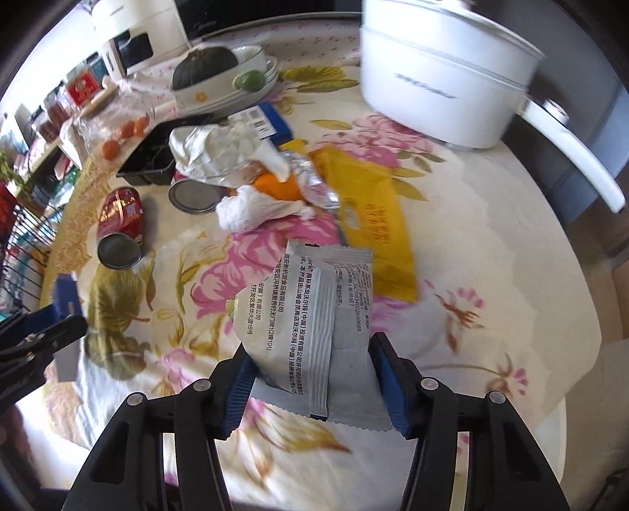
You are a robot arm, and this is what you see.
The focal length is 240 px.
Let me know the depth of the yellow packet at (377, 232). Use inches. 7.0
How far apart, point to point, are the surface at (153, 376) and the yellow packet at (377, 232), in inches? 8.7
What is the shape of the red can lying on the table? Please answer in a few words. Cylindrical
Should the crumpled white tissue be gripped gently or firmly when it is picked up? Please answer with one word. Gently
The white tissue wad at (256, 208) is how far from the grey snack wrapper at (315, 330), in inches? 4.4
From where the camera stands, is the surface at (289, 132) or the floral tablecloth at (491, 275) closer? floral tablecloth at (491, 275)
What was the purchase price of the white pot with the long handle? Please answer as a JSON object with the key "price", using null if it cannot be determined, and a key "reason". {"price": null, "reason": "The purchase price cannot be determined from the photo."}
